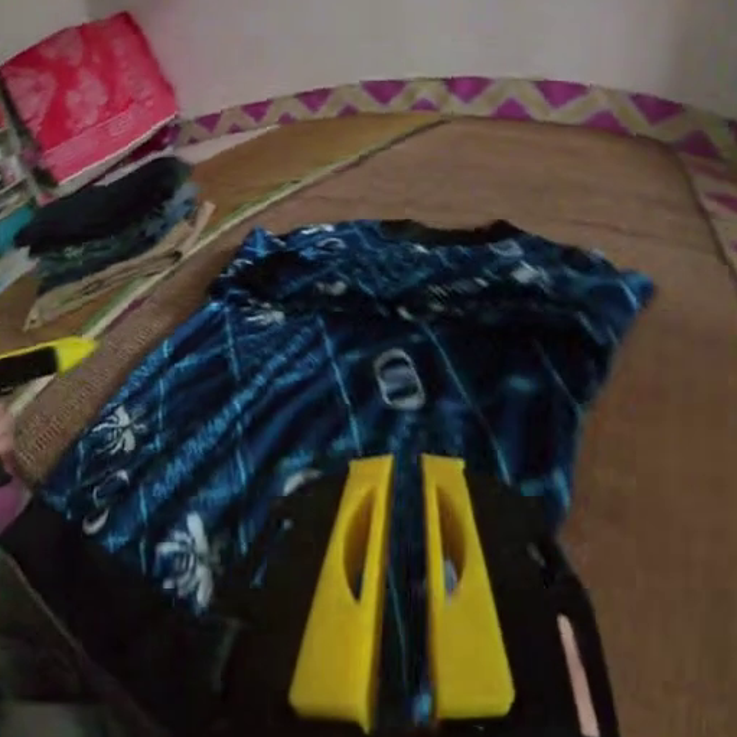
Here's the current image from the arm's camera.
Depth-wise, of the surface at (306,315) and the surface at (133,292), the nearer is the surface at (306,315).
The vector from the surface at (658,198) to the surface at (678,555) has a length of 1.061 meters.
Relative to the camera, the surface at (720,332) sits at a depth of 0.477 meters.
